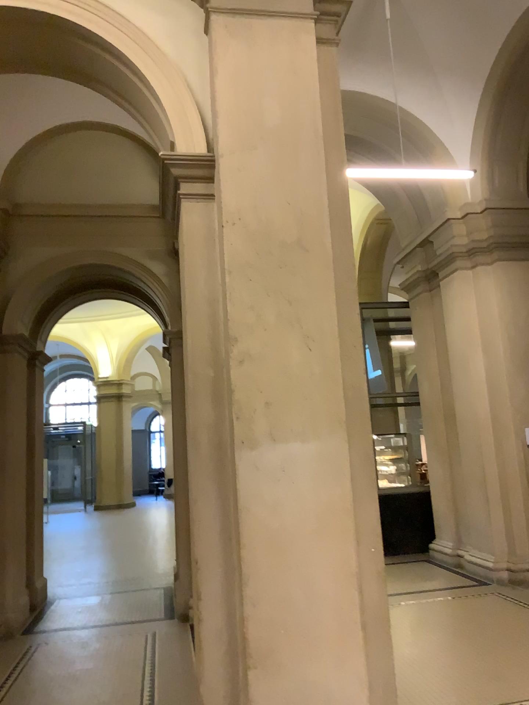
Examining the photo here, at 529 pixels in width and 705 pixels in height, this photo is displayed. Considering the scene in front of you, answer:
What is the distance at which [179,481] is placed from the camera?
2.87 metres

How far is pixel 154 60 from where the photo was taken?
305 cm

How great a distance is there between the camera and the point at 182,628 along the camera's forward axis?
336 centimetres

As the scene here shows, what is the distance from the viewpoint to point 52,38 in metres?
3.20

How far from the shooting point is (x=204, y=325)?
2.88m

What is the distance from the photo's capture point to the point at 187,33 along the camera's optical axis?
3.11 meters

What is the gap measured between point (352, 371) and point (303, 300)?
17.7 inches

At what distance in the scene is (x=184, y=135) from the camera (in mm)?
3029

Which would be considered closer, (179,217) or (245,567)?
(245,567)

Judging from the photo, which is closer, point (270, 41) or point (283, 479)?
point (283, 479)

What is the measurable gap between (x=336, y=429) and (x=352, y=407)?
20 cm

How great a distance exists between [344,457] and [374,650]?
91 centimetres

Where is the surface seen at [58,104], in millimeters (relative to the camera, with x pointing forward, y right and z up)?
(3520, -1231, 1440)

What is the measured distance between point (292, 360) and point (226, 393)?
1.13ft

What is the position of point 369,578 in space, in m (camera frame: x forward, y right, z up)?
(2.80, 0.50, -1.11)

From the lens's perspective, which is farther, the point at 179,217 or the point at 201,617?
the point at 179,217

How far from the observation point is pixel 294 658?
2.48 metres

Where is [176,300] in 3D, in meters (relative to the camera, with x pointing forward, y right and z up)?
(2.97, -0.44, 0.23)

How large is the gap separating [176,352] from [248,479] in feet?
2.45

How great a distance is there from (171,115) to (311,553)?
226 cm

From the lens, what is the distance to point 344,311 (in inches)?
114
